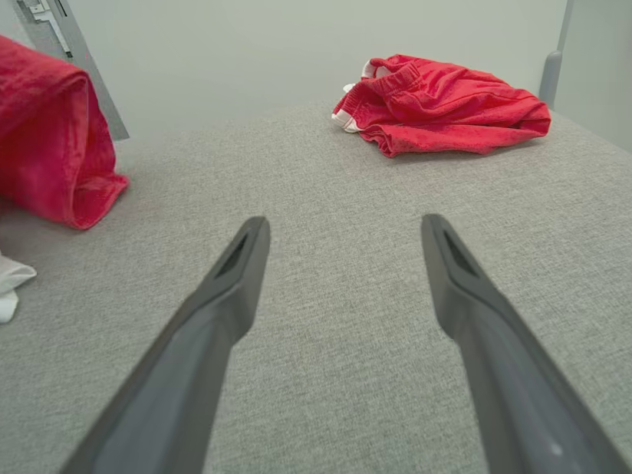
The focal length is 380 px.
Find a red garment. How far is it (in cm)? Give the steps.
Position in the image: (425, 104)
Edge pixels: (335, 108), (539, 101)
Size in pixels = sqrt((539 - 335)^2 + (108 - 101)^2) = 204 px
True size ≈ 17.8 cm
Depth = focal length * true size / size in pixels = 380 * 17.8 / 204 = 33.2 cm
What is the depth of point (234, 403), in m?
0.173
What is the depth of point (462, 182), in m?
0.287
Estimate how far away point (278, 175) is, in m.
0.314
